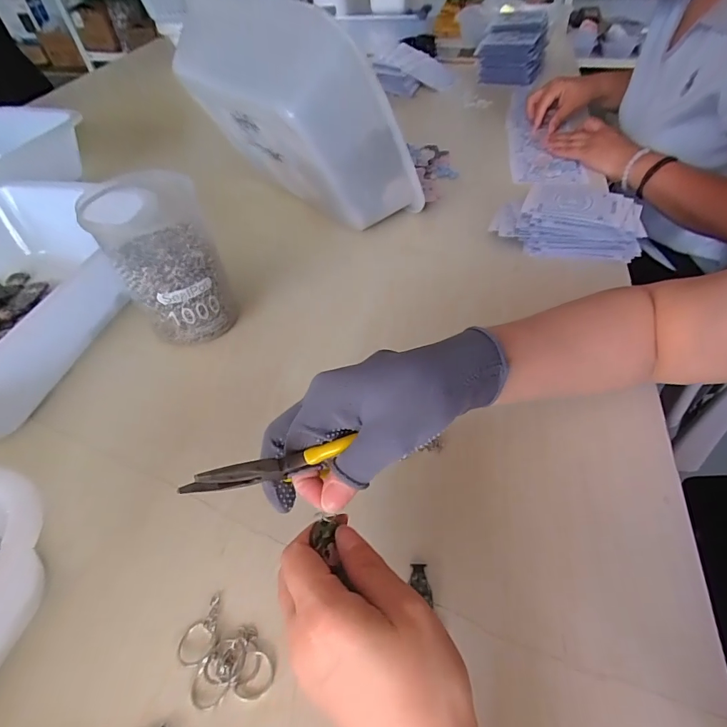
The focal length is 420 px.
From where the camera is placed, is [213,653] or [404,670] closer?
[404,670]

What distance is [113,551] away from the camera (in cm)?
30.1

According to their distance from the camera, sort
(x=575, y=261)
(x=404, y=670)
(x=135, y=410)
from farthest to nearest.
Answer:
(x=575, y=261), (x=135, y=410), (x=404, y=670)

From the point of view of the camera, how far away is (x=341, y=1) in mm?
1114

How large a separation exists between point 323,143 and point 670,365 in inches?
14.85

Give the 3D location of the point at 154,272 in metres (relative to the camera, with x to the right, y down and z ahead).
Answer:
(-0.178, -0.077, 0.381)

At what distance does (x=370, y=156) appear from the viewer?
0.478 m

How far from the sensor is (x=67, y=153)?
691mm

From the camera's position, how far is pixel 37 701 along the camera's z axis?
25.0 cm

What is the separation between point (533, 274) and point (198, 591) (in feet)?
1.479

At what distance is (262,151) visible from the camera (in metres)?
0.558

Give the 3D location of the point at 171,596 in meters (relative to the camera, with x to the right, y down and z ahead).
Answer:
(-0.127, 0.156, 0.281)

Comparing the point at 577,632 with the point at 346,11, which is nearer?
the point at 577,632

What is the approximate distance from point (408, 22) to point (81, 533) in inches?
52.21

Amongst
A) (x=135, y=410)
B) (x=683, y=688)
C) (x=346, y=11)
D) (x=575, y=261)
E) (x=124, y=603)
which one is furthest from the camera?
(x=346, y=11)

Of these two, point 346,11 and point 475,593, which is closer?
point 475,593

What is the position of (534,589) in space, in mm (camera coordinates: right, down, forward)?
(111, 145, 257)

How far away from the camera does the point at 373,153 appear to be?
47.8 centimetres

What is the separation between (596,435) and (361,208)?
1.239ft

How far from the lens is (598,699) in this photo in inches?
8.50

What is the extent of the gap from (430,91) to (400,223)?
558 millimetres

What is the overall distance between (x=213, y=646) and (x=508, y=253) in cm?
48.6

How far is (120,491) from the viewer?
12.96 inches
